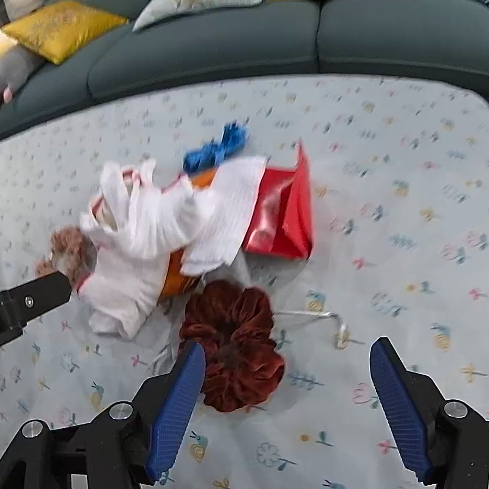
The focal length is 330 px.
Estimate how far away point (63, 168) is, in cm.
38.0
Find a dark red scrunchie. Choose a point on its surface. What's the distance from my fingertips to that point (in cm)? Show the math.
Where the fingertips would meet: at (290, 356), depth ~ 12.9 cm
Dark red scrunchie: at (228, 319), depth ~ 20.8 cm
Forward = object depth - fingertip depth = 20.8 - 12.9 = 7.9 cm
Right of the fingertips ~ -3.9 cm
Down from the fingertips ~ -0.2 cm
Total distance = sqrt(forward**2 + right**2 + down**2) = sqrt(7.9**2 + (-3.9)**2 + (-0.2)**2) = 8.8 cm
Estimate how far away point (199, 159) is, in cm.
31.2
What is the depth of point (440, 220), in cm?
26.1
